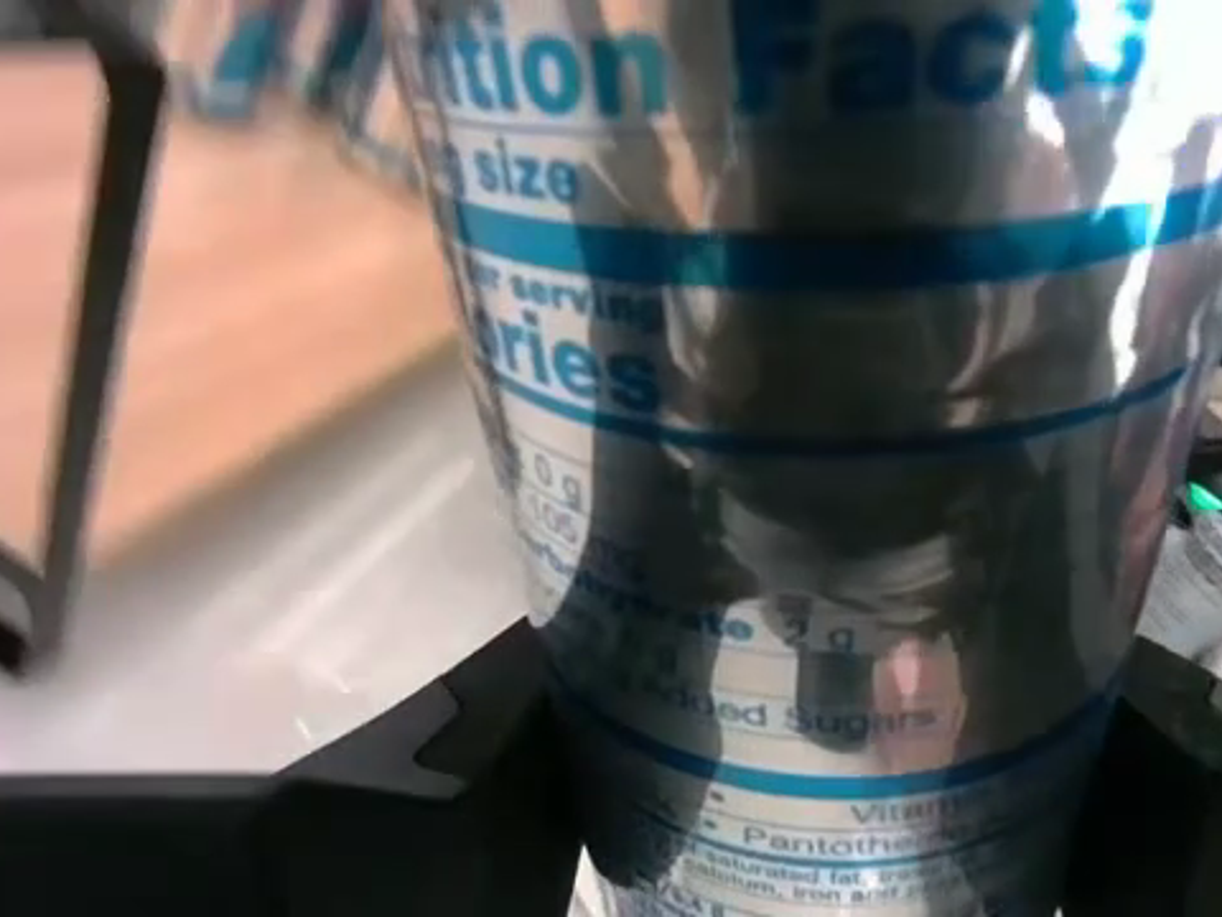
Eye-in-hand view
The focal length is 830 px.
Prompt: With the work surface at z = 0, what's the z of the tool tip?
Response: 189 mm

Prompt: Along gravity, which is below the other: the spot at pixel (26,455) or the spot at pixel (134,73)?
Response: the spot at pixel (26,455)

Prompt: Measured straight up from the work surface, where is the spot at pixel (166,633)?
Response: 0 mm

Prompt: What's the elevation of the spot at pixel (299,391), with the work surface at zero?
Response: 46 mm

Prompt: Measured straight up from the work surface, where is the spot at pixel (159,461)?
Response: 47 mm

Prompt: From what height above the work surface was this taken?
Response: 252 mm

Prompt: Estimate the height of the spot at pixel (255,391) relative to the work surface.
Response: 46 mm

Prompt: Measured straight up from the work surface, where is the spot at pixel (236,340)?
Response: 46 mm

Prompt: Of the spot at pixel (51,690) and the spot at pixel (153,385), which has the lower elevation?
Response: the spot at pixel (51,690)

